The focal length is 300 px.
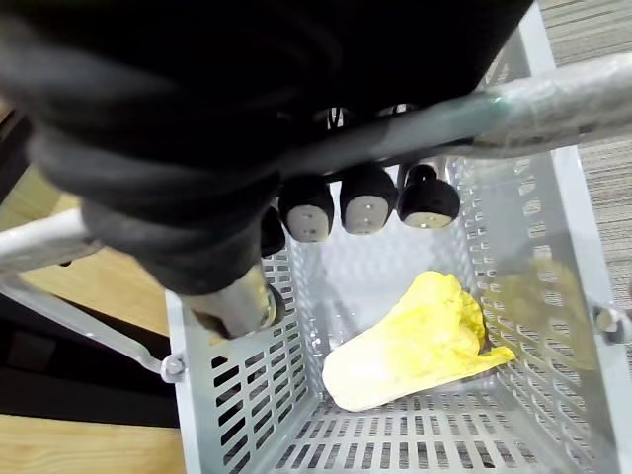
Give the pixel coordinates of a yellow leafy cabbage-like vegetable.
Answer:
(425, 342)

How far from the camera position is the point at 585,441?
17.2 cm

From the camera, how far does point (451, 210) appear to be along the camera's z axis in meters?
0.097

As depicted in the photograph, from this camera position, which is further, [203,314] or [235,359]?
[235,359]

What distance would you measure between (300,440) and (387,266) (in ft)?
0.700

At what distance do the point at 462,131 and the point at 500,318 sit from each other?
272 millimetres

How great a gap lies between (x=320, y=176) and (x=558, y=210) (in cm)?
15.6

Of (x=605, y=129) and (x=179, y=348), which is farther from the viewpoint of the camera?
(x=179, y=348)

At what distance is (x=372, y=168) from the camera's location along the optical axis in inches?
3.56

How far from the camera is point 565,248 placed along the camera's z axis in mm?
165

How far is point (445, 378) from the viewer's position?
0.296 metres

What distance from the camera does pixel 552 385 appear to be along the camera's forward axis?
0.204m

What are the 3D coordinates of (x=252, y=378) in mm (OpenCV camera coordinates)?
(-52, 121, 278)

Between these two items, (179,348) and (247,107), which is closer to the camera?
(247,107)

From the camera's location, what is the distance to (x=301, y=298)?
39.0 centimetres

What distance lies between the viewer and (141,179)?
0.166ft

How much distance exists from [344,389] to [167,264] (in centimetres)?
31.5

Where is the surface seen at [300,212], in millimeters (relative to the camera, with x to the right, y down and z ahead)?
(-2, -11, 92)
